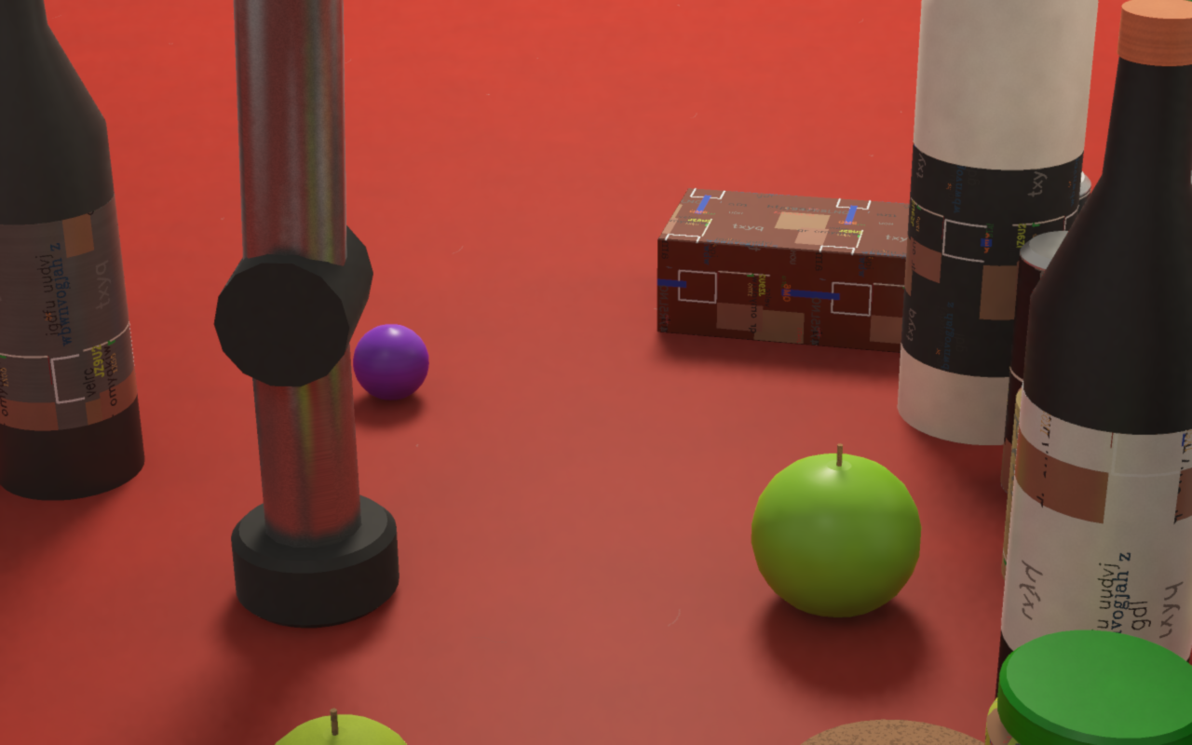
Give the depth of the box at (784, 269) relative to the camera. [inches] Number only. 46.1
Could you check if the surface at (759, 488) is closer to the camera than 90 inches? yes
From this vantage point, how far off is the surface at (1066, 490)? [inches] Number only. 29.8
